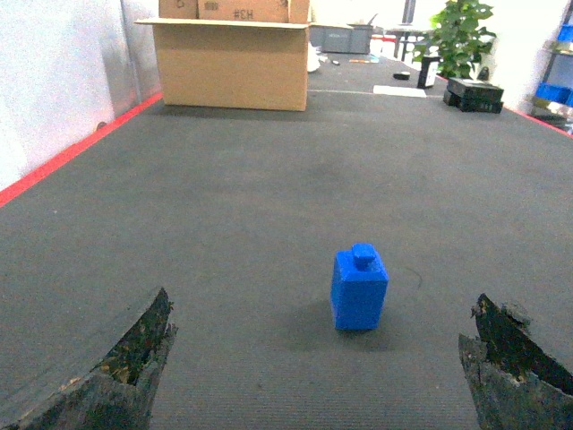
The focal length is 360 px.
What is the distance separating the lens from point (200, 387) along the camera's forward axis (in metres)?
0.324

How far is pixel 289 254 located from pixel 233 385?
0.201m

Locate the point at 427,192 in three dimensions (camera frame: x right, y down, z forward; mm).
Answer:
(251, -58, 683)

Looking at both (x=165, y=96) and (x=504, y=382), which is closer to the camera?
(x=504, y=382)

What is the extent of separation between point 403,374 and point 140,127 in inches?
35.38

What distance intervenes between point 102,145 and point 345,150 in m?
0.567

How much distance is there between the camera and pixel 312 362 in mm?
349

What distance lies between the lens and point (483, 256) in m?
0.503

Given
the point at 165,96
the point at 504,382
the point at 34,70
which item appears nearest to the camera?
the point at 504,382

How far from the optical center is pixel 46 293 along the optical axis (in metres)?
0.415

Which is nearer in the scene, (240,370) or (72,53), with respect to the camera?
(240,370)

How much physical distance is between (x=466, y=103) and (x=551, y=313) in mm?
1025

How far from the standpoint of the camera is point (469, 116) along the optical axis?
1.210 meters

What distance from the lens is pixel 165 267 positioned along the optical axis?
461 mm

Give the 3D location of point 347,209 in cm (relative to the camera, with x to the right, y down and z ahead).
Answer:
(8.9, -2.3, 60.8)

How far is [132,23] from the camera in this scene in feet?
3.685

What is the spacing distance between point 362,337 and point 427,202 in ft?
1.142

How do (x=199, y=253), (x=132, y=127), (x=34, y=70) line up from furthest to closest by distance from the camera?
(x=132, y=127) > (x=34, y=70) > (x=199, y=253)

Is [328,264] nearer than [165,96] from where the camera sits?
Yes

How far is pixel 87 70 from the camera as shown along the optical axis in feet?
2.935

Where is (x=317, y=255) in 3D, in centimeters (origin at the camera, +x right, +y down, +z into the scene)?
(3.1, 4.5, 49.1)

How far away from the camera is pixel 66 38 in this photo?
81.7cm

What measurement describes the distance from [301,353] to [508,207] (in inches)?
19.46
